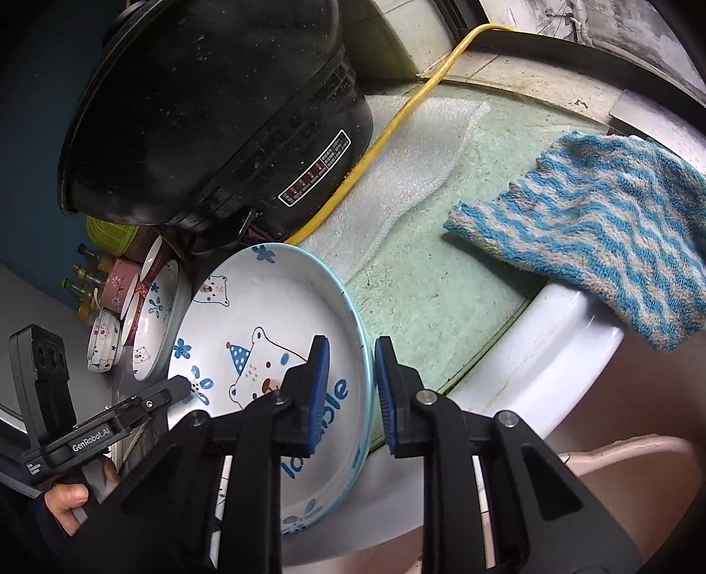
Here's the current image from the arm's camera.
- What's the range from the camera to pixel [174, 162]?
- 11.4 cm.
- Can you tell how far pixel [337, 346] is from the camera?
- Pixel [337, 346] sits about 14.3 cm away.
- Q: distance between pixel [408, 220] and pixel [232, 323]?
- I'd say 15.2 cm.
- What's the range from the camera to pixel [252, 303]?
- 19.1 cm.
- Estimate the camera's range to pixel [220, 398].
- 18.0 cm, roughly.
- Not the pixel distance, the real one: how far is pixel [252, 303] from pixel [174, 162]?
- Roughly 11.4 cm.
- How far apart are pixel [182, 349] and pixel [220, 398] in real space, point to point?
- That's roughly 5.4 cm.
- Let me know the depth of pixel [182, 349].
- Depth: 19.2 cm.
